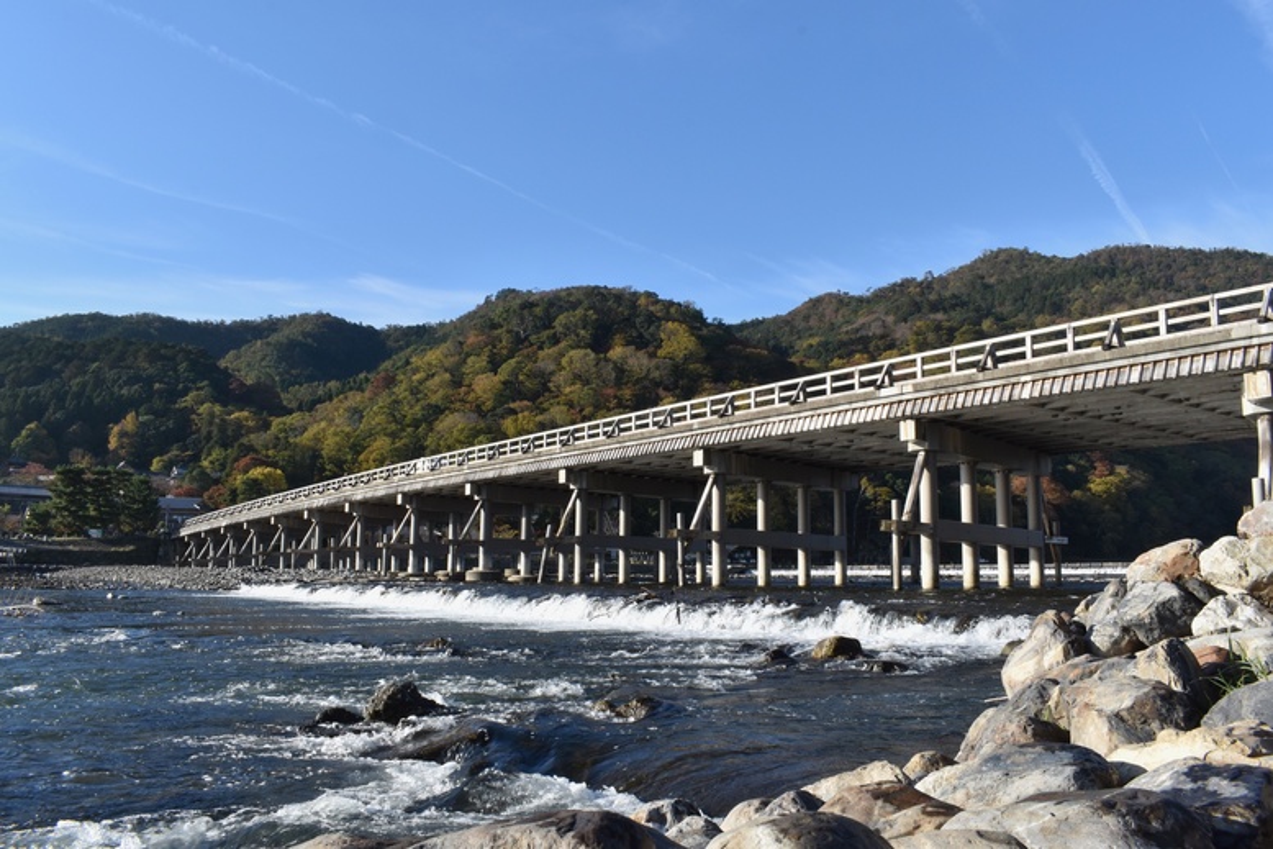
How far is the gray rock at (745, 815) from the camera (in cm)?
642.2
